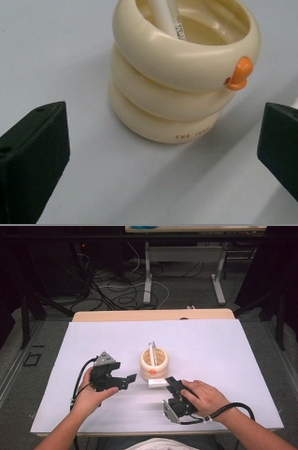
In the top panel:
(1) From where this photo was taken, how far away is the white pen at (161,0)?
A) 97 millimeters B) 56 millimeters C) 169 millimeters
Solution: C)
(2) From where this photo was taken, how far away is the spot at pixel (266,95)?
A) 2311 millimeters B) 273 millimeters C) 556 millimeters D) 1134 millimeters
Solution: B)
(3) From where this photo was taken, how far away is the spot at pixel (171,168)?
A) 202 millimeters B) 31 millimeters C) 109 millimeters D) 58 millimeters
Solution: A)
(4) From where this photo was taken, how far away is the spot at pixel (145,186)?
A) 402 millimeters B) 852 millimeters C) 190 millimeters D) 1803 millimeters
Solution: C)
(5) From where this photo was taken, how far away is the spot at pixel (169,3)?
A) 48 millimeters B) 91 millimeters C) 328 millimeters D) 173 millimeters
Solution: D)
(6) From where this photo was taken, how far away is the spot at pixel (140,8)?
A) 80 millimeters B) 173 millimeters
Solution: B)
